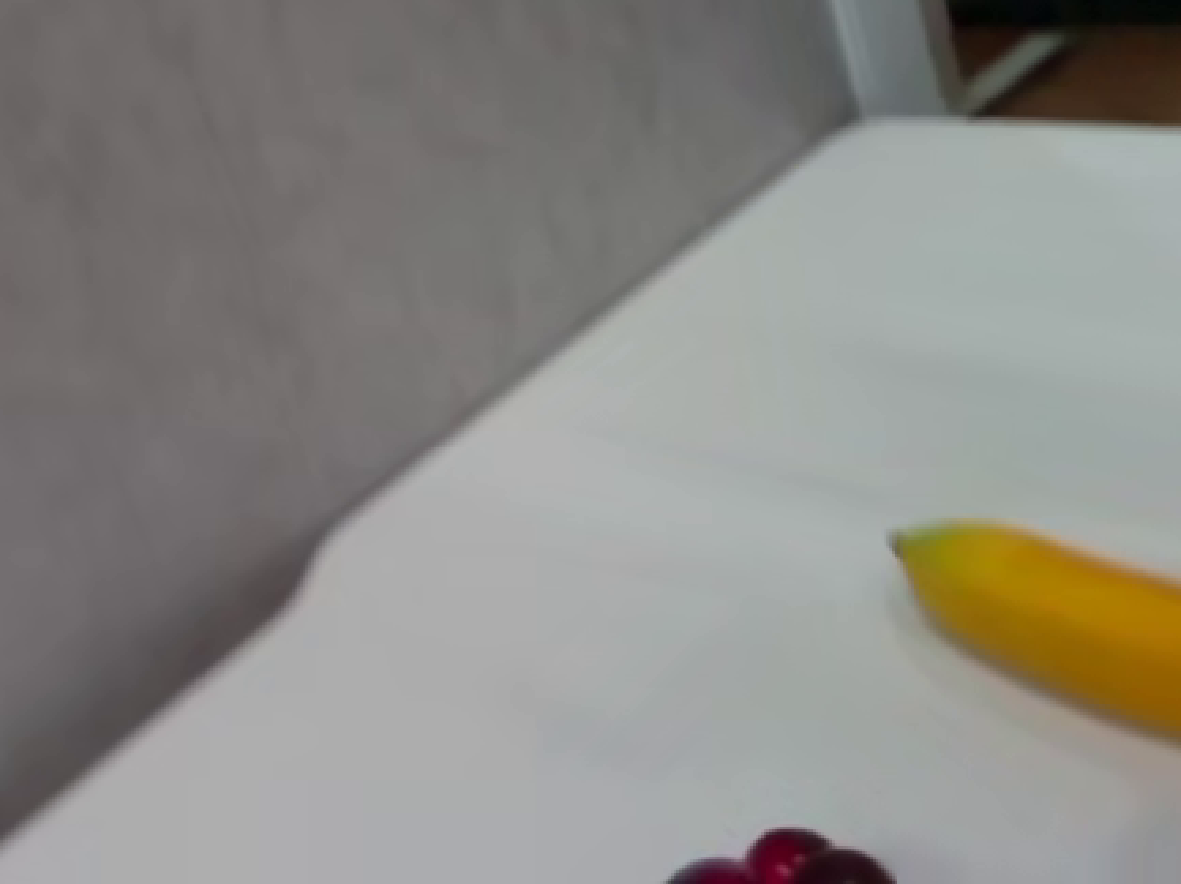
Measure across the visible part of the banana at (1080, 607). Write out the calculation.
Physical span ≈ 3.9 cm
Edge pixels: (1055, 691), (1095, 558)
Span in pixels = √((1095 − 1055)² + (691 − 558)²) = 139 px
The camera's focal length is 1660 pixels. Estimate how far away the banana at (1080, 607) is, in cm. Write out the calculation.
Depth = focal length × physical span ÷ span in pixels = 1660 × 3.9 ÷ 139 = 46.6 cm
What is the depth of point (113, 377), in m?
0.619
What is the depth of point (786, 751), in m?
0.494
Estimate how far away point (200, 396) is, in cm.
64.4
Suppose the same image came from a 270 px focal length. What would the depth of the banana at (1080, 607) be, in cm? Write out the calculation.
Depth = focal length × physical span ÷ span in pixels = 270 × 3.9 ÷ 139 = 7.6 cm
